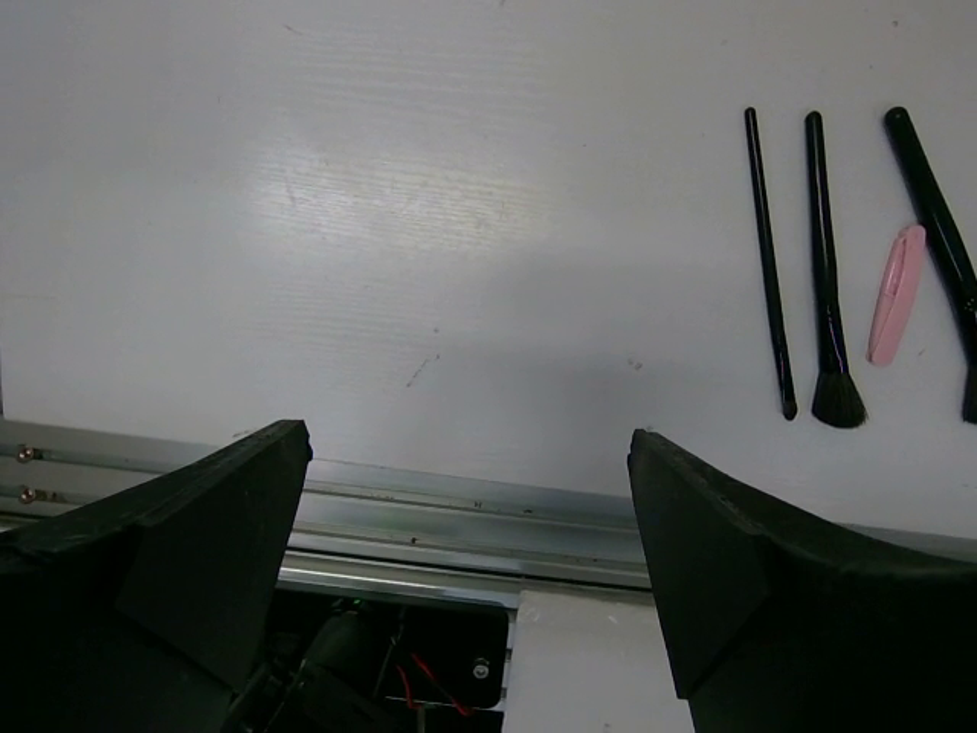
how far to the metal rail from the fingertips
(Unit: centimetres) Round it. Use a full sentence. The Euclidean distance from the gripper fingertips to the metal rail is 25cm.
How much approach distance remains between the fingertips and the pink stick? (Unit: centimetres) Round it. Use a full sentence. Only counting the approach direction, the pink stick is forward of the fingertip plane by 17cm.
Going 10cm along the direction the fingers point: short of the black sticks still? Answer yes or no. Yes
Sideways, where's the black sticks compared to the fingertips? (Unit: centimetres) Round it. Use a full sentence. Centering the tool tip on the black sticks calls for a sideways translation of 16cm to the right.
Is the pink stick sitting left or right of the fingertips? Use a full sentence. To line up with the pink stick, the gripper must shift right.
